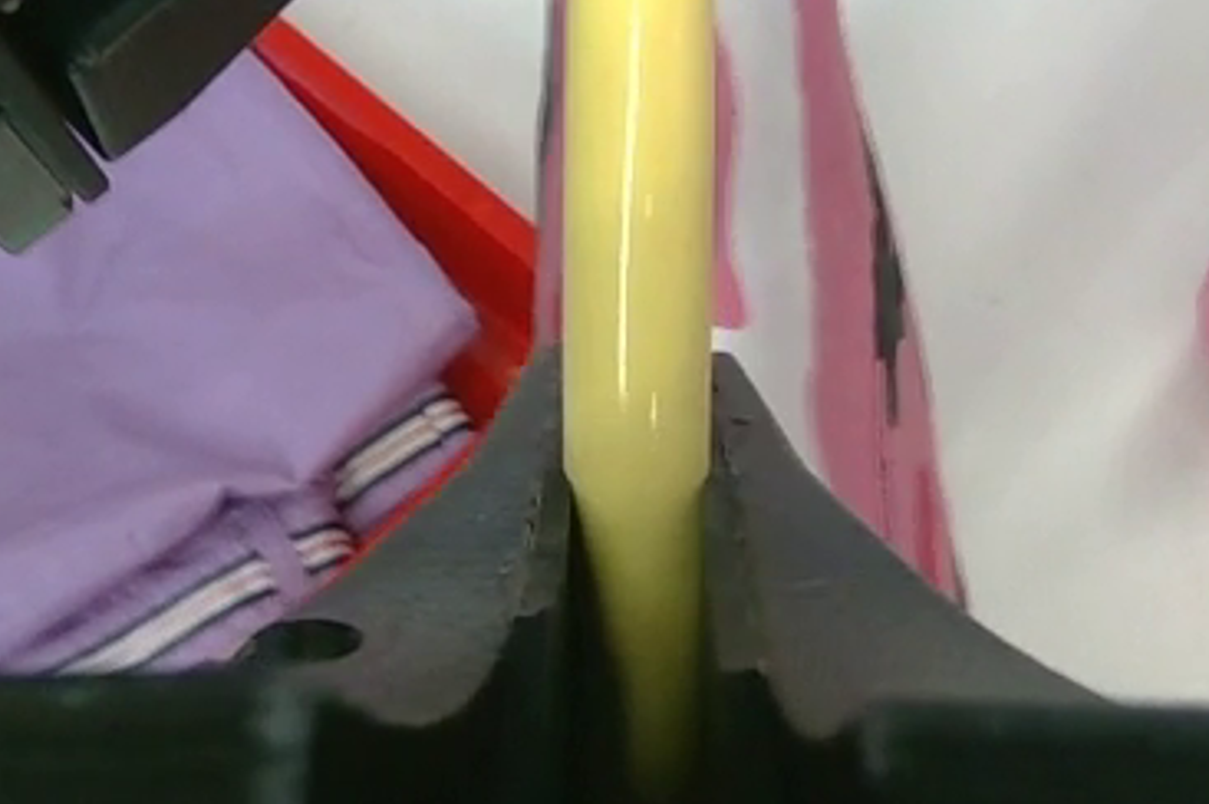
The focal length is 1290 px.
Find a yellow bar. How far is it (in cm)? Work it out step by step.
Pixel: (637, 153)
Endpoints: (564, 187), (713, 187)
Size in pixels = 713 - 564 = 149 px
Real size: about 1.3 cm
Distance from the camera = focal length * real size / size in pixels = 1290 * 1.3 / 149 = 11.3 cm
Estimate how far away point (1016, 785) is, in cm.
3.6
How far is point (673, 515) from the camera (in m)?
0.11
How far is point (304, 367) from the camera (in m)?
0.49
